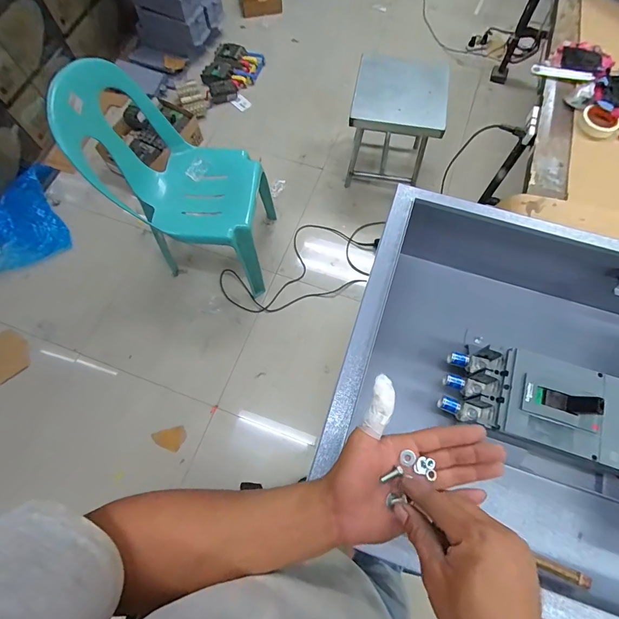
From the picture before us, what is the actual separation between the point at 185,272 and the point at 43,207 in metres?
0.835

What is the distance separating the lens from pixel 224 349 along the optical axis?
57.69 inches

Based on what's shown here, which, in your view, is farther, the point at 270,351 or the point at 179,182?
the point at 270,351

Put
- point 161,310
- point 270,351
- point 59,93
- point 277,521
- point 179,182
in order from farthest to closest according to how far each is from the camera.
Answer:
point 161,310 > point 270,351 > point 179,182 > point 59,93 > point 277,521

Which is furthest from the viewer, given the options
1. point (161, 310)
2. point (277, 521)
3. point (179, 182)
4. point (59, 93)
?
point (161, 310)

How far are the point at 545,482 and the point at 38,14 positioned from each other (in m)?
2.606

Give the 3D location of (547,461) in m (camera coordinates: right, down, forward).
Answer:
(0.442, 0.283, 0.675)

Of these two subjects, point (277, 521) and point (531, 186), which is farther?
point (531, 186)

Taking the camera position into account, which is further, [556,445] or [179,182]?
[179,182]

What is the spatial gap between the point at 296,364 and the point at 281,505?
112.9 cm

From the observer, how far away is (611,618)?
0.424 meters

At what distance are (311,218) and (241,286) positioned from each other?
1.581 feet

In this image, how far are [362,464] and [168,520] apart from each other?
191 mm

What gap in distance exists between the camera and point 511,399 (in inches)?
22.72

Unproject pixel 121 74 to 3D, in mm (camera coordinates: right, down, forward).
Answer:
(-575, -719, 1109)

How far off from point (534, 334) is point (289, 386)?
924 millimetres

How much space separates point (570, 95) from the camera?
40.65 inches

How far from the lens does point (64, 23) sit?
6.048 ft

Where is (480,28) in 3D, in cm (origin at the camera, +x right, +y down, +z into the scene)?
(99.1, -163.1, 210.4)

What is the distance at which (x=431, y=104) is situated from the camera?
1379 millimetres

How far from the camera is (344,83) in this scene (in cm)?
191.6

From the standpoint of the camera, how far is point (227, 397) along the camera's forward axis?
4.641 ft

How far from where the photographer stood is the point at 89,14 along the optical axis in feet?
6.627
